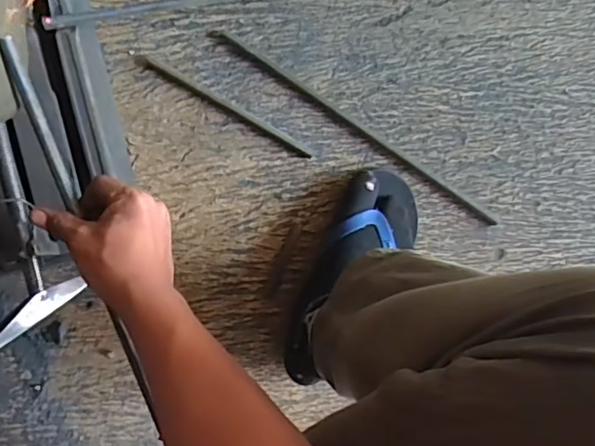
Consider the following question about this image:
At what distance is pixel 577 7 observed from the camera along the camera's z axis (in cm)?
69.7

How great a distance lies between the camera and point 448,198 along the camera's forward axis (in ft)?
2.173

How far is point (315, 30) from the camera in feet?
2.153

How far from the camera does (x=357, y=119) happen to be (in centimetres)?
65.7

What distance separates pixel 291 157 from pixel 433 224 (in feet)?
0.632

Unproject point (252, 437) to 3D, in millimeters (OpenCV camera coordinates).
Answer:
(-22, 107, 268)

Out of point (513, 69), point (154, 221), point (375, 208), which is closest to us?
point (154, 221)

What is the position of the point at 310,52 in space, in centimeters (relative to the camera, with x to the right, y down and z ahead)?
(1.6, -20.7, 65.4)

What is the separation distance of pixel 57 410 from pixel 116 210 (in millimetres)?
324

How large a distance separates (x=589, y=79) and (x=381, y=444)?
619 millimetres

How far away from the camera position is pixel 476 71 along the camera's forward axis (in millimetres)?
675

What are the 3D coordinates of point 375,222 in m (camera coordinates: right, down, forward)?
(0.089, 0.000, 0.609)

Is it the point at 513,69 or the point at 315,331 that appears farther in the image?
the point at 513,69

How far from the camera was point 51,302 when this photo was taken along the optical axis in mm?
514

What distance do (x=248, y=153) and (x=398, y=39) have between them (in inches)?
9.26

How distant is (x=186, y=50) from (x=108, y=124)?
13.4 cm

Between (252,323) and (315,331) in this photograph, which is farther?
(252,323)

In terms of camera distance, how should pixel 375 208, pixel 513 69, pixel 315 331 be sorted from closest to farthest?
pixel 315 331 < pixel 375 208 < pixel 513 69

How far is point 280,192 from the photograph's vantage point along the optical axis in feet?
2.117

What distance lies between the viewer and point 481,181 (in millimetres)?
668

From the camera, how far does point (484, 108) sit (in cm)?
67.6

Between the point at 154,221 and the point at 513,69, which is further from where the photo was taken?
the point at 513,69

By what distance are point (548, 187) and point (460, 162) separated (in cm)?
11.9
